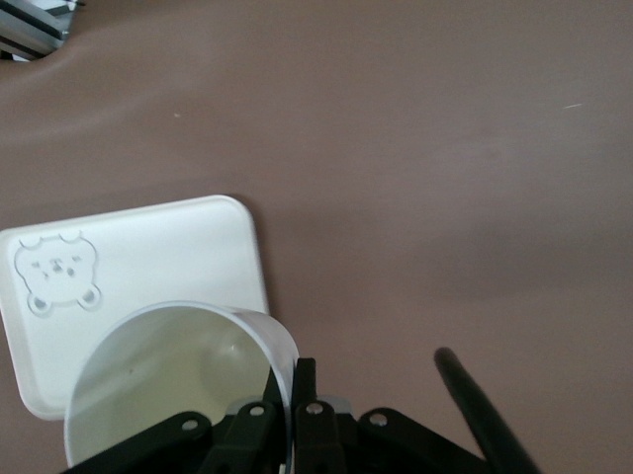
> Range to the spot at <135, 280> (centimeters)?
The depth is 41.6 centimeters.
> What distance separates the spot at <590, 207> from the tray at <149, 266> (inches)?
Around 17.5 inches, point to point.
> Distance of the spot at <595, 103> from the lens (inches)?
Maybe 13.6 inches.
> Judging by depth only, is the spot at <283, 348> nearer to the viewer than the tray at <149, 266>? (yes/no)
Yes
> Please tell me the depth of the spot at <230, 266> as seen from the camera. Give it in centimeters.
40.0 centimeters, roughly.
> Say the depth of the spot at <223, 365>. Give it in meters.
0.197 meters.
